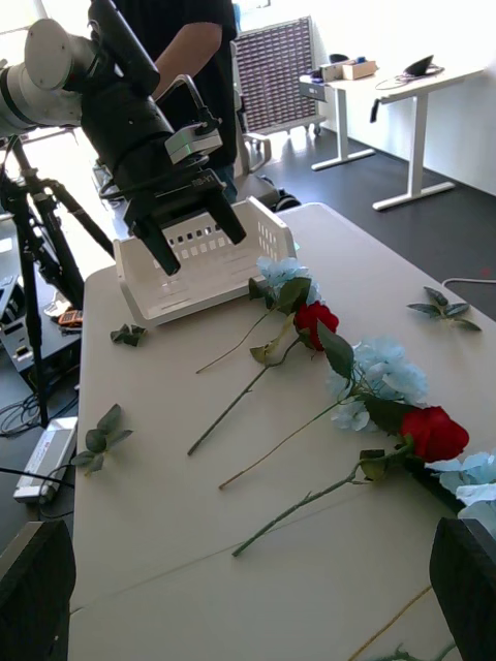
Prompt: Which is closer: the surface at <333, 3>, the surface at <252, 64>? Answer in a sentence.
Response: Out of the surface at <333, 3> and the surface at <252, 64>, closest to the camera is the surface at <333, 3>.

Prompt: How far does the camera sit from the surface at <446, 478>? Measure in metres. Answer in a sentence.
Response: The estimated depth of the surface at <446, 478> from the camera is 0.42 m.

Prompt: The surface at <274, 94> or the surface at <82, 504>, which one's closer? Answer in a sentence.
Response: Of the surface at <82, 504> and the surface at <274, 94>, nearest the camera position is the surface at <82, 504>.

